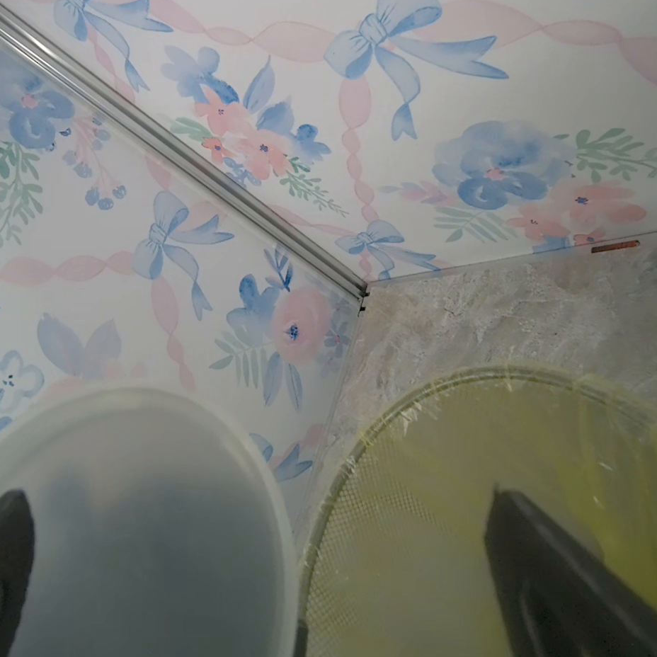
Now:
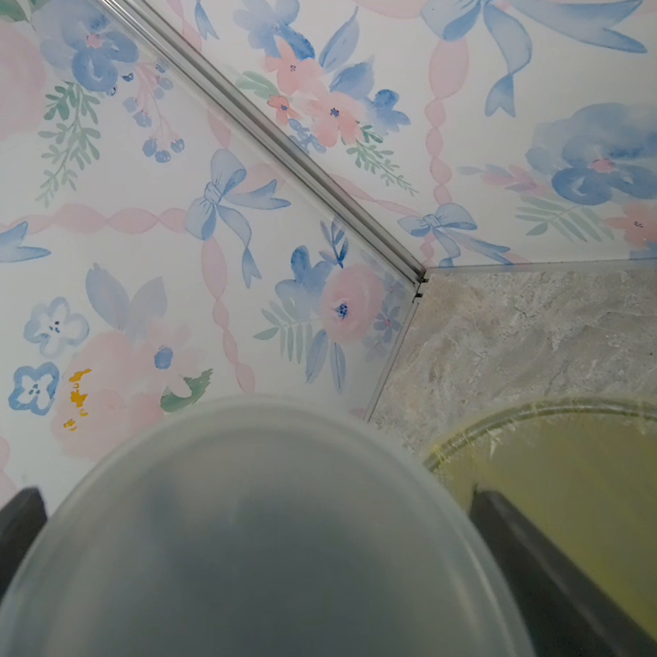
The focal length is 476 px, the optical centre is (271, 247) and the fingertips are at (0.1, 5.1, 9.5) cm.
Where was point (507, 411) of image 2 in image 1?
[414, 392]
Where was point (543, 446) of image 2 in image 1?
[444, 417]
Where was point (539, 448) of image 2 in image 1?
[441, 419]
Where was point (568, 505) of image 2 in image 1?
[474, 464]
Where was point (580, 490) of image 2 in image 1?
[478, 450]
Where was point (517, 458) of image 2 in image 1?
[426, 431]
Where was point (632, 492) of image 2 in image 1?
[514, 443]
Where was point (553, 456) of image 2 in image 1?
[453, 424]
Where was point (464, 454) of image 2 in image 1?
[384, 436]
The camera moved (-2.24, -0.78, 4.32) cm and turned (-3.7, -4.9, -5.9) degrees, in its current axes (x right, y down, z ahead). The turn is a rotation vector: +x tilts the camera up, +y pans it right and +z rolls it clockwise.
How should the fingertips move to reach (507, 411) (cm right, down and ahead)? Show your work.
In image 1: (414, 392)
Lens distortion: small
Corrected for the turn = (414, 392) rotated by (3.7, 4.9, 5.9) degrees = (442, 379)
Parallax in x = 442 - 507 = -65 px
Pixels from centre = 442 - 271 = 171 px
Depth = (focal length * move right - pixels from centre * move ahead) / parallax = (476 * (-2.24) - 171 * 4.32) / (-65) = (-1066.24 - 738.72) / (-65) = -1804.96 / (-65) = 27.8 cm
Right of the camera ~ 13.9 cm
Down from the camera ~ 9.0 cm
Offset = (right, down, depth) - fingertips = (13.9, 9.0, 27.8) - (0.1, 5.1, 9.5) = (13.8, 3.9, 18.3) cm
Would closing now pinch that exact spot? no
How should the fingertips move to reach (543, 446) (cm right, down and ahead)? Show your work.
In image 1: (444, 417)
Lens distortion: small
Corrected for the turn = (444, 417) rotated by (3.7, 4.9, 5.9) degrees = (470, 407)
Parallax in x = 470 - 543 = -73 px
Pixels from centre = 470 - 271 = 199 px
Depth = (focal length * move right - pixels from centre * move ahead) / parallax = (476 * (-2.24) - 199 * 4.32) / (-73) = (-1066.24 - 859.68) / (-73) = -1925.92 / (-73) = 26.4 cm
Right of the camera ~ 15.2 cm
Down from the camera ~ 10.3 cm
Offset = (right, down, depth) - fingertips = (15.2, 10.3, 26.4) - (0.1, 5.1, 9.5) = (15.1, 5.2, 16.9) cm
Would closing now pinch that exact spot? no
